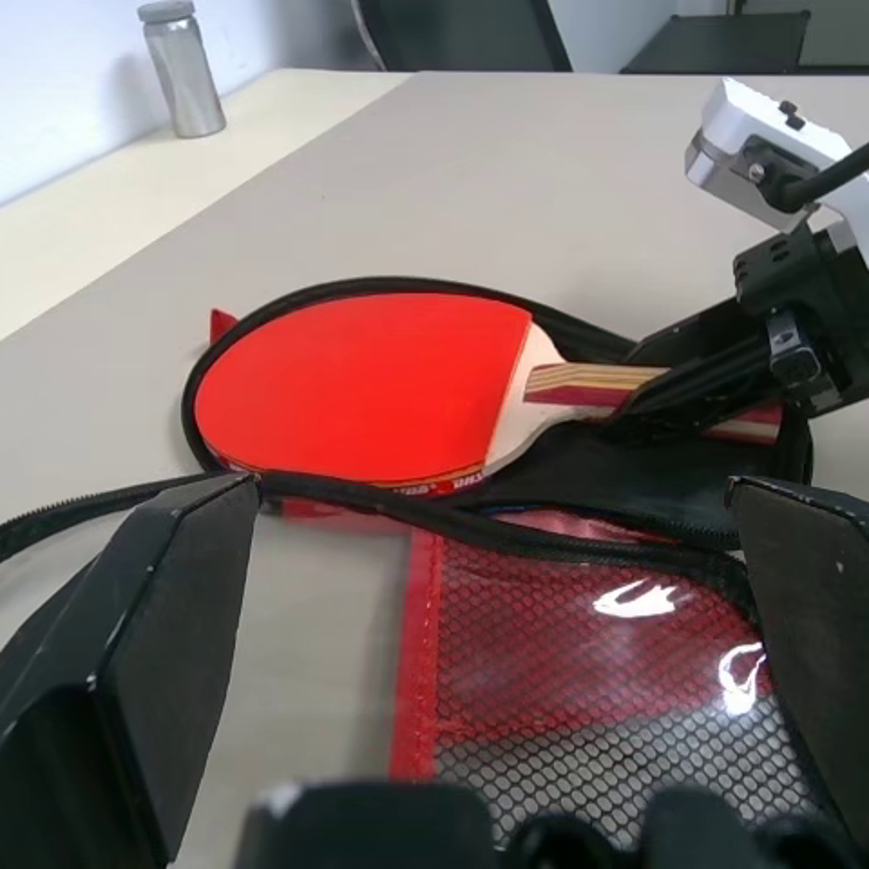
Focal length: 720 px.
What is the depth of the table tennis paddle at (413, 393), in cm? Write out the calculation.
Real size ≈ 18.8 cm
Edges: (196, 393), (629, 393)
Size in pixels = 629 - 196 = 433 px
Distance from the camera = focal length * real size / size in pixels = 720 * 18.8 / 433 = 31.3 cm
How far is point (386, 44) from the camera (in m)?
0.80
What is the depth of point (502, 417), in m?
0.29
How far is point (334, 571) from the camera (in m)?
0.24
